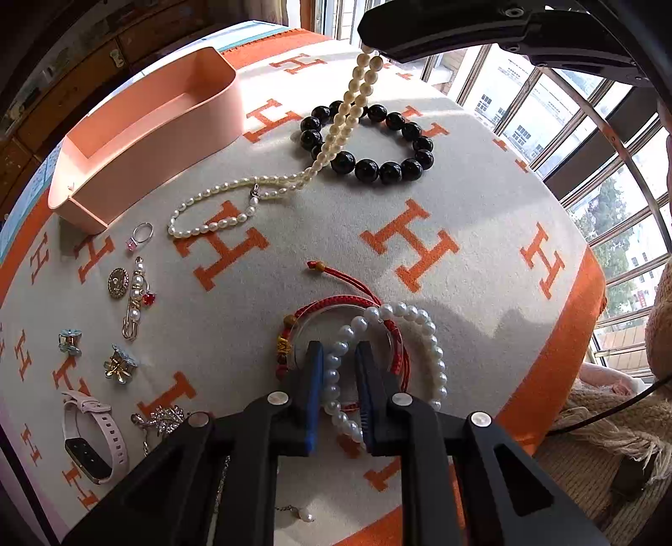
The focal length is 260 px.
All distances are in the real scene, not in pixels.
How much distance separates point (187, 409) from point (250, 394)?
0.040 m

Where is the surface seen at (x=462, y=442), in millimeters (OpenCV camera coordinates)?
(39, 48, 61)

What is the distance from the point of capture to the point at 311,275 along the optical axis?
0.138 metres

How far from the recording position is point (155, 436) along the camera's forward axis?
10.7 cm

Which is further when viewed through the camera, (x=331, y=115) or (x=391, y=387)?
(x=331, y=115)

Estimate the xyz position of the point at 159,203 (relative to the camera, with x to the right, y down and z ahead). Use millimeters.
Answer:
(-123, -58, 145)

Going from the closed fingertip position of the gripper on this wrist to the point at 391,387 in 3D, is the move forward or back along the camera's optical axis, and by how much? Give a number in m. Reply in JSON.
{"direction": "back", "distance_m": 0.044}

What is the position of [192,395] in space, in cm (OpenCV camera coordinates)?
(-7.8, 6.0, 11.7)

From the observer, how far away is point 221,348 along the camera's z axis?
0.125m

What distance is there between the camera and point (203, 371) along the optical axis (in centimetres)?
12.1

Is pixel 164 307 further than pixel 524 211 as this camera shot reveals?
No

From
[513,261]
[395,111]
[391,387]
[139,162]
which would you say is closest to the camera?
[391,387]

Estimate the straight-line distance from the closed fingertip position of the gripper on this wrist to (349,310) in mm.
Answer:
23

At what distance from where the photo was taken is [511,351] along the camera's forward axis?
13.3 centimetres

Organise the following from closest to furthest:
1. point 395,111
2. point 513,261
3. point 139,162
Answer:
point 139,162, point 513,261, point 395,111

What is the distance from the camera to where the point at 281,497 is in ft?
0.343

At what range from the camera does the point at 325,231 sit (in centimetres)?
14.5

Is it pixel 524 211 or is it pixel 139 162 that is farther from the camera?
pixel 524 211

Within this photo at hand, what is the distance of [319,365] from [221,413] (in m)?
0.067

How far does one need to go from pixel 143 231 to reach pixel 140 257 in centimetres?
2.0

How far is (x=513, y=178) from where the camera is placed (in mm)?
170

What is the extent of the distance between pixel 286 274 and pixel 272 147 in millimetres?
96

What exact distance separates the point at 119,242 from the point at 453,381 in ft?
0.778

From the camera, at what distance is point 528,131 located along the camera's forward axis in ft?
3.286

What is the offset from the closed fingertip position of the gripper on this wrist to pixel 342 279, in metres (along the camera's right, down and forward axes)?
(0.004, -0.037, 0.007)

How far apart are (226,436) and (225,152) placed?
177 mm

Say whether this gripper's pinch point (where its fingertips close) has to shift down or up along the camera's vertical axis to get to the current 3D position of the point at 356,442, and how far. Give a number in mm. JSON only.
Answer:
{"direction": "down", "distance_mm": 45}
